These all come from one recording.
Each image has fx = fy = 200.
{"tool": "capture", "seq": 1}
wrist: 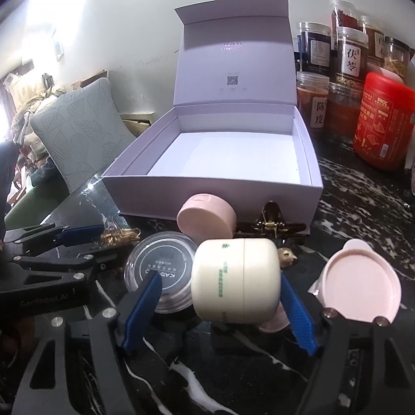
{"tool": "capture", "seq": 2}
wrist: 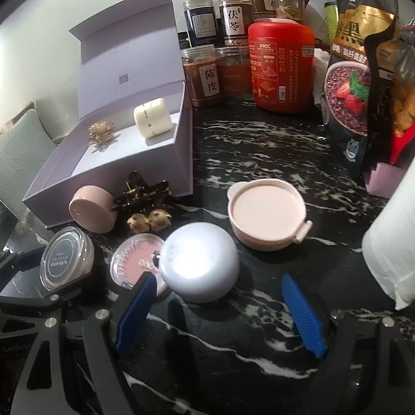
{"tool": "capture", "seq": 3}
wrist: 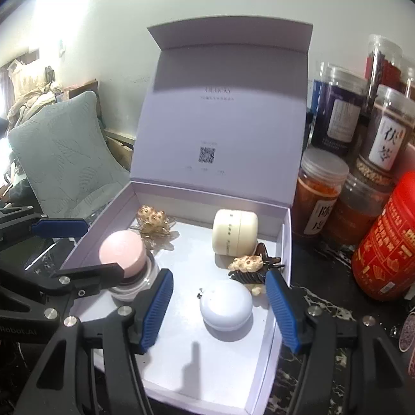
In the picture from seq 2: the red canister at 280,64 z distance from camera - 20 cm
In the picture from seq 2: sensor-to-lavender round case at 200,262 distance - 11 cm
